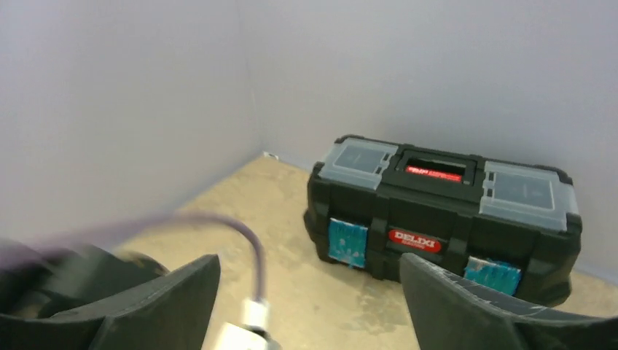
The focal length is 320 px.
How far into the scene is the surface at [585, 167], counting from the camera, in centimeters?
50.0 cm
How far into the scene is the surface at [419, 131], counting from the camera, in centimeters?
65.1 cm
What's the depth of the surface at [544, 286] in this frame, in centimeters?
42.0 cm
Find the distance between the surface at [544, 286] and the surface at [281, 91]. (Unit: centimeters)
69.5 cm
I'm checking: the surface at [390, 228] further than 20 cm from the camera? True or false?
True
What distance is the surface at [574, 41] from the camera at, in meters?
0.436 m
